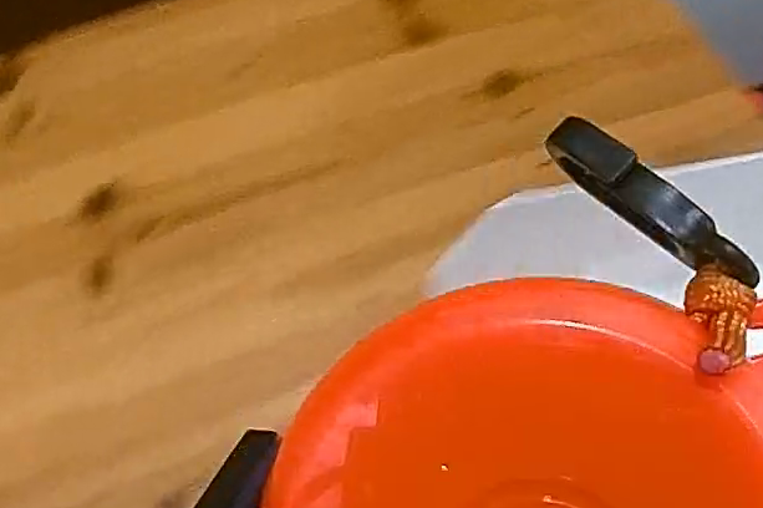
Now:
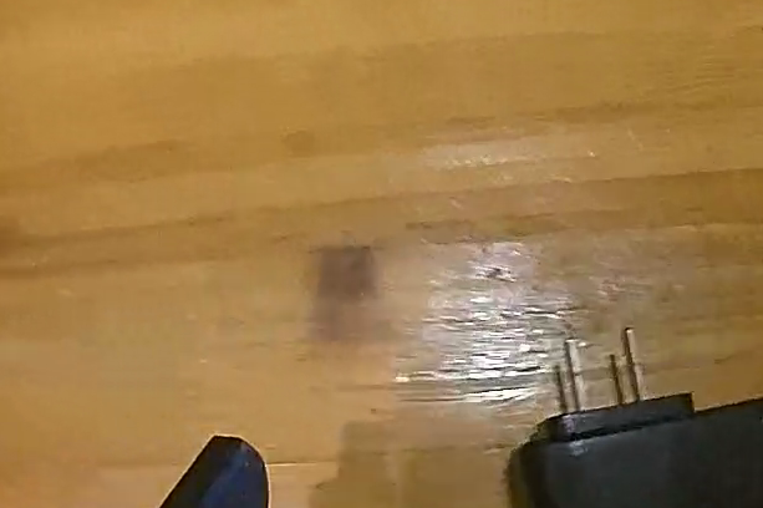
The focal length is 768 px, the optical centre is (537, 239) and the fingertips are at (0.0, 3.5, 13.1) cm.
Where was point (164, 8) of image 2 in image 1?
[37, 384]
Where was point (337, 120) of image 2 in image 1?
[149, 426]
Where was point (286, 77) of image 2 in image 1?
[116, 411]
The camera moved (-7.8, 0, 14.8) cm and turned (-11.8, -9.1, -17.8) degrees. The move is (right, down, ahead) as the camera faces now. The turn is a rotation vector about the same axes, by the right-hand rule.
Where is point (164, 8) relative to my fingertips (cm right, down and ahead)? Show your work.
In image 1: (37, 384)
Lens distortion: too large to triangulate
Depth by eye ≈ 18.3 cm
Right of the camera ≈ -10.0 cm
Down from the camera ≈ -6.2 cm
Offset = (right, down, depth) - fingertips = (-10.0, -6.2, 18.3) - (0.0, 3.5, 13.1) = (-10.0, -9.7, 5.2) cm
If I closed now, would that point be between the fingertips? no
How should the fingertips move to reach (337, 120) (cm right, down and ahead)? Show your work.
In image 1: (149, 426)
Lens distortion: too large to triangulate
Depth by eye ≈ 17.7 cm
Right of the camera = (x - centre x) * depth / focal length = (337 - 537) * 17.7 / 768 = -4.6 cm
Down from the camera = (y - centre y) * depth / focal length = (120 - 239) * 17.7 / 768 = -2.7 cm
Offset = (right, down, depth) - fingertips = (-4.6, -2.7, 17.7) - (0.0, 3.5, 13.1) = (-4.6, -6.2, 4.6) cm
If I closed now, would that point be between the fingertips? no
